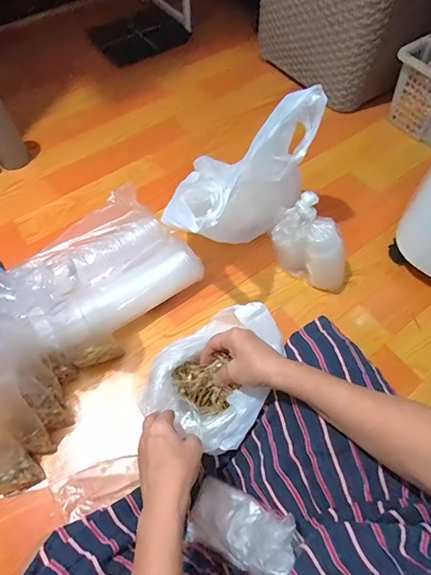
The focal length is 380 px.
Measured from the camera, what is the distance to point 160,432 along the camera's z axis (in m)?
0.417

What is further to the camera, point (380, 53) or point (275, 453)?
point (380, 53)

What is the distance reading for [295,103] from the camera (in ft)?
1.767

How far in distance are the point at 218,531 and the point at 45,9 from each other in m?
1.258

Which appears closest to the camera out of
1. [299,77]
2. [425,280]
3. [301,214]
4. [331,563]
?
[331,563]

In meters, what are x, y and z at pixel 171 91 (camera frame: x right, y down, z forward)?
(-0.119, -0.530, 1.035)

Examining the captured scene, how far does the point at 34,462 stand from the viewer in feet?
1.747

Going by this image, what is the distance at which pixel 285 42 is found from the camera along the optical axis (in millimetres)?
934

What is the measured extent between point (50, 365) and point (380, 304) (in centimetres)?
55.1

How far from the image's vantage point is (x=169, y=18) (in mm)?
1089

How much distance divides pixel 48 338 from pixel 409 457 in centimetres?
47.2

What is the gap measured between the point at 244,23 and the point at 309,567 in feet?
3.908

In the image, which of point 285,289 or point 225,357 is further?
point 285,289

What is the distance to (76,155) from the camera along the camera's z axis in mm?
911

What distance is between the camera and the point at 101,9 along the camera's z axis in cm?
106.4

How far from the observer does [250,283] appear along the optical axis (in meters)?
0.705

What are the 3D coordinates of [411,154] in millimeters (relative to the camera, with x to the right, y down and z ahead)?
(474, -321, 925)

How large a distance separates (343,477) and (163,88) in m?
1.018

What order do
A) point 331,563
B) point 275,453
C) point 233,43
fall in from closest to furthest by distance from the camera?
point 331,563 → point 275,453 → point 233,43

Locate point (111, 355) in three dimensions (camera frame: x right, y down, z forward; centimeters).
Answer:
(-16.5, 10.7, 60.3)

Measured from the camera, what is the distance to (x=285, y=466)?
1.496ft

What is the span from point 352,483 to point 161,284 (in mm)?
401

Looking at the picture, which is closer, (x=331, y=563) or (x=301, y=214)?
(x=331, y=563)
